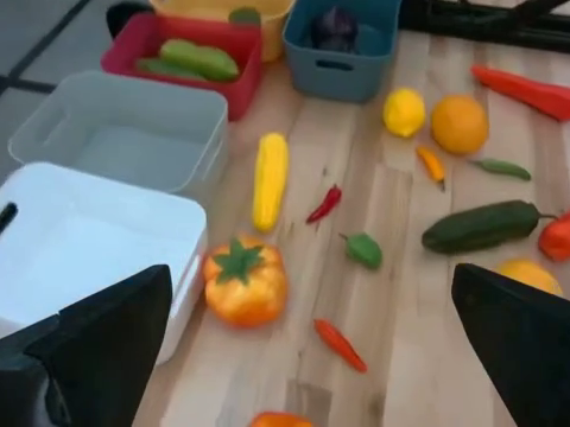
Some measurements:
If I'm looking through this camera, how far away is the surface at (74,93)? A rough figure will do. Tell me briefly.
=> Roughly 43 centimeters from the viewpoint.
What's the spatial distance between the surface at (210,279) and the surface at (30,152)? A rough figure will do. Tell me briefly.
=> I'd say 23 centimeters.
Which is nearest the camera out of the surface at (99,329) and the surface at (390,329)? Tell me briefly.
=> The surface at (99,329) is closer.
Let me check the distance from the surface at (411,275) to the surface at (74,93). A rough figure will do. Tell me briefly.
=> About 42 centimeters, straight-line.
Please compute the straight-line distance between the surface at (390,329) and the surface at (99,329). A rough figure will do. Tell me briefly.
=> My estimate is 32 centimeters.
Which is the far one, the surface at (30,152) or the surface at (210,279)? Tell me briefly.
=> the surface at (30,152)
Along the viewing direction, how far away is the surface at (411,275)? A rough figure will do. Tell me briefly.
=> 38 centimeters or so.
